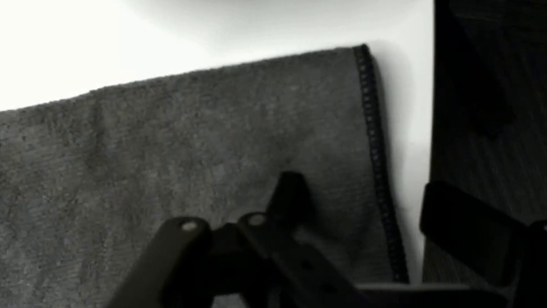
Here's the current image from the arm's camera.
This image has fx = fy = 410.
Depth comparison of the surface at (305,251) and the surface at (143,86): the farther is the surface at (143,86).
As the crow flies, the black cloth @ (174,141) to the surface at (112,73) is 4.2 cm.
The distance from the camera to the black cloth @ (174,141) is 17.7 cm.
The direct distance between the surface at (425,29) and the surface at (305,251) works out to 10.9 cm.
The real-world distance between the surface at (278,154) and the surface at (40,209) is approximately 11.1 cm.
Relative to the camera, the surface at (40,209) is deeper than the surface at (425,29) by 2.7 cm.
